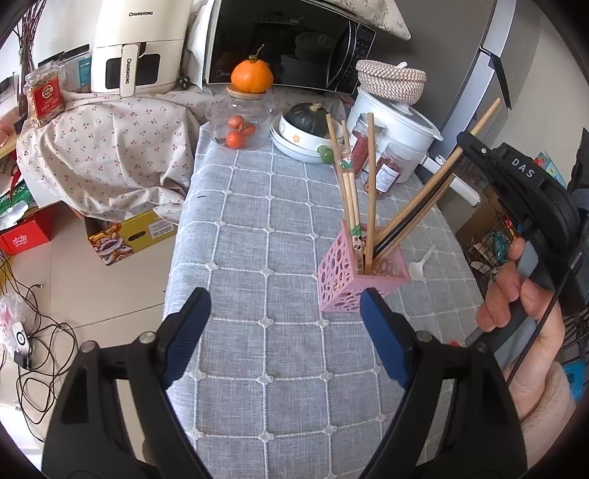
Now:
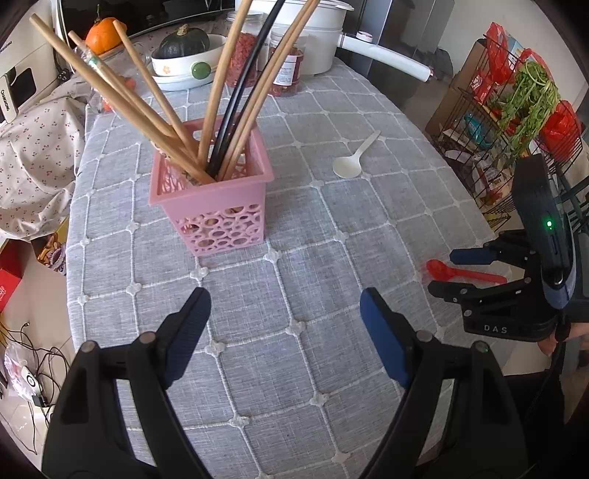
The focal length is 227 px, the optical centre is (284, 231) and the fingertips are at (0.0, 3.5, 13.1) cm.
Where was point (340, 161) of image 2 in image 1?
[412, 266]
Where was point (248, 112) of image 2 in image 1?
[405, 230]
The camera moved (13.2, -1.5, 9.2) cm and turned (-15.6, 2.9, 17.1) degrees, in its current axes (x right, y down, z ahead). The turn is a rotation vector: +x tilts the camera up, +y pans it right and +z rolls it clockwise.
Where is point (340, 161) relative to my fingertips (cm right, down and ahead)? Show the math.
Match in image 1: (412, 266)
Lens distortion: too large to triangulate
Depth by eye ≈ 27.3 cm
Right of the camera ≈ 7.2 cm
Down from the camera ≈ -8.9 cm
From the fingertips = (right, down, depth) - fingertips = (7.2, -8.9, 27.3) - (0.0, 3.5, 13.1) = (7.2, -12.4, 14.2) cm
Is that point where the fingertips would close? no
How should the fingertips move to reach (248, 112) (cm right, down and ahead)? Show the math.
Match in image 1: (405, 230)
Lens distortion: too large to triangulate
Depth by eye ≈ 13.9 cm
Right of the camera ≈ -2.5 cm
Down from the camera ≈ -8.2 cm
From the fingertips = (right, down, depth) - fingertips = (-2.5, -8.2, 13.9) - (0.0, 3.5, 13.1) = (-2.5, -11.7, 0.8) cm
Is that point where the fingertips would close? no
